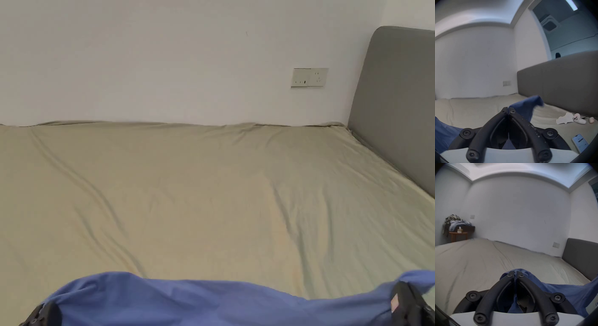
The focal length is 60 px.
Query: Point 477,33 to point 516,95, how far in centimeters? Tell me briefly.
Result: Looks like 176.9 cm.
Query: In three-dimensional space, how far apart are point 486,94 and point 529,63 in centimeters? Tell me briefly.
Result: They're about 102.0 cm apart.
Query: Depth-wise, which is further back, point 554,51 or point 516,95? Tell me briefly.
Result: Point 554,51 is deeper.
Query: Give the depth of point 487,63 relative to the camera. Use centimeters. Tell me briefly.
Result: About 112.4 cm from the camera.
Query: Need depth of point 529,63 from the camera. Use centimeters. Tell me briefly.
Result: Depth: 99.6 cm.
